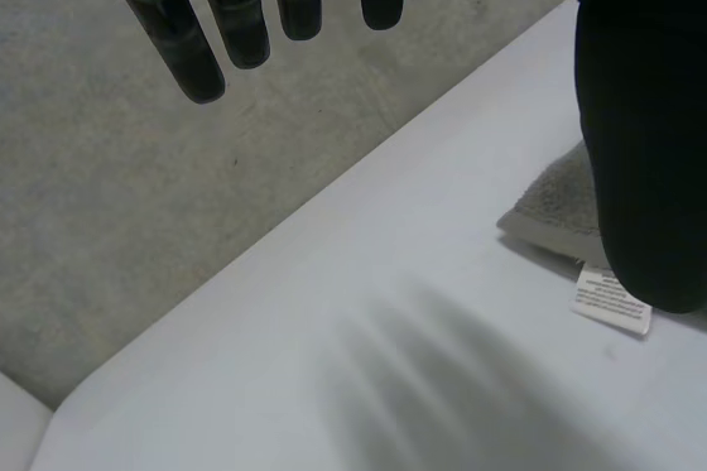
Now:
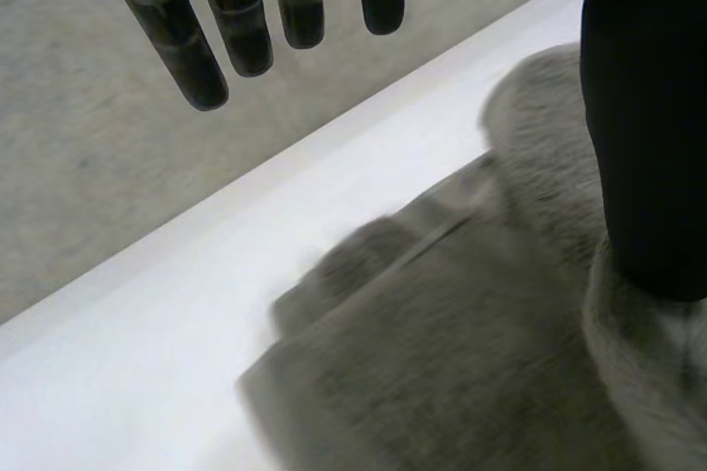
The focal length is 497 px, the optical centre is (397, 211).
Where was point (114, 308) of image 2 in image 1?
[310, 269]
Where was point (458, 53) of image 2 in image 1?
[535, 38]
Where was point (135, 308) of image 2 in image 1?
[335, 265]
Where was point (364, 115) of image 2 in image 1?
[464, 100]
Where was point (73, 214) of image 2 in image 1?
[230, 204]
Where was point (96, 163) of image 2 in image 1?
[245, 161]
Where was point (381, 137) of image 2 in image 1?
[498, 116]
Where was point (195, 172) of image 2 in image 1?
[320, 162]
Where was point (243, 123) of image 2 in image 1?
[356, 116]
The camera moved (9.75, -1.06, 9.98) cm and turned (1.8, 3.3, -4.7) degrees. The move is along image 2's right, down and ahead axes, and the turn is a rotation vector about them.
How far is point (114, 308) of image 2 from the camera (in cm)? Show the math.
In image 1: (310, 269)
Lens distortion: small
With the camera's turn undone = (310, 269) rotated by (-1.8, -3.3, 4.7) degrees = (275, 277)
Parallax in x = 275 - 114 = 161 px
Pixels from centre = 275 - 397 = -122 px
Depth = (focal length * move right - pixels from centre * move ahead) / parallax = (497 * 9.75 - (-122) * 9.98) / 161 = (4845.75 - (-1217.56)) / 161 = 6063.31 / 161 = 37.7 cm
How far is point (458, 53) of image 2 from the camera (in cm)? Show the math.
In image 1: (535, 38)
Lens distortion: small
With the camera's turn undone = (535, 38) rotated by (-1.8, -3.3, 4.7) degrees = (516, 68)
Parallax in x = 516 - 458 = 58 px
Pixels from centre = 516 - 397 = 119 px
Depth = (focal length * move right - pixels from centre * move ahead) / parallax = (497 * 9.75 - 119 * 9.98) / 58 = (4845.75 - 1187.62) / 58 = 3658.13 / 58 = 63.1 cm
